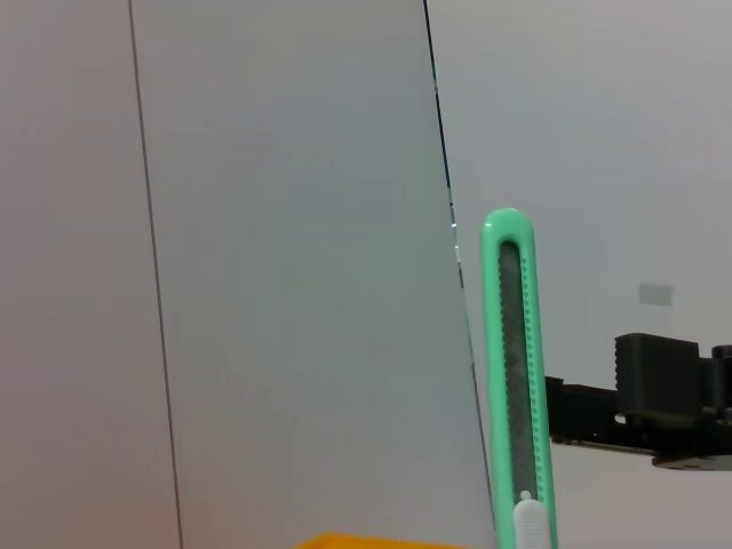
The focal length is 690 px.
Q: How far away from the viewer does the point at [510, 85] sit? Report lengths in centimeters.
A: approx. 78.0 cm
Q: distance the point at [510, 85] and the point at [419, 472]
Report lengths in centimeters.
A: approx. 43.1 cm
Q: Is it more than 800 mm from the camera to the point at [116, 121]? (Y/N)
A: N
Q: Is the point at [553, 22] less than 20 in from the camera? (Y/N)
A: N
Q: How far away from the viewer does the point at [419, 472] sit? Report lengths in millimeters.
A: approx. 675 mm
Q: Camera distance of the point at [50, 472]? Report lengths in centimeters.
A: approx. 39.9 cm
